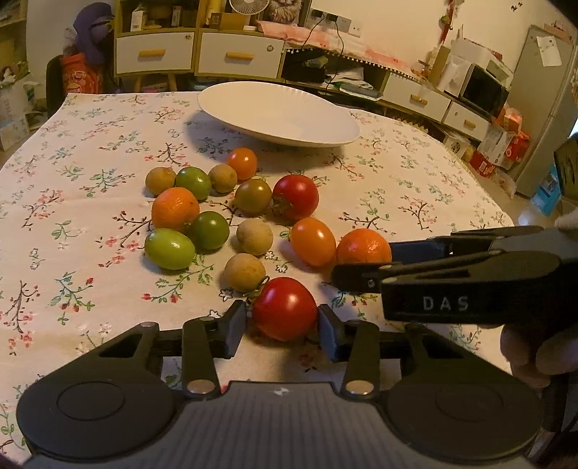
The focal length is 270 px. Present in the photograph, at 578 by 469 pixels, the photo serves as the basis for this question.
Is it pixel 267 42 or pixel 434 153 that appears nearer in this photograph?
pixel 434 153

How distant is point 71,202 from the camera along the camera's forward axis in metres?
0.190

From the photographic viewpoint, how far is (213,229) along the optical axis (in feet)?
0.597

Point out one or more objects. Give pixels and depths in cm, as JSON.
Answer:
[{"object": "tan round fruit", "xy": [245, 272], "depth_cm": 16.1}, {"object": "floral tablecloth", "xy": [90, 202], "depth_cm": 19.5}]

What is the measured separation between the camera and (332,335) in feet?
0.343

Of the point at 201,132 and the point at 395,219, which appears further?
the point at 201,132

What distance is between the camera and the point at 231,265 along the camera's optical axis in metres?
0.164

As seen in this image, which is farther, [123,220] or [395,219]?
[395,219]

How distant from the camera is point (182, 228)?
0.180 m

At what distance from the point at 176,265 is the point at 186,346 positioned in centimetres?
9.4

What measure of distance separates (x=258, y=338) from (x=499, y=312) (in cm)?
12.8

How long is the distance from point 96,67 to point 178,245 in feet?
4.493

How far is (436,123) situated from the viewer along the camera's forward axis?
4.355 ft

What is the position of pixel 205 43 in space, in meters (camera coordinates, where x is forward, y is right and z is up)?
(0.861, -0.320, 0.861)

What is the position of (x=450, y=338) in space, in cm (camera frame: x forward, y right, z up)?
(17.0, 13.1, -7.1)

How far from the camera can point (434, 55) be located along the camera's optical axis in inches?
43.10

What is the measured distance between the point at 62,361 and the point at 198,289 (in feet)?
0.341

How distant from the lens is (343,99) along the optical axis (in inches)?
46.46
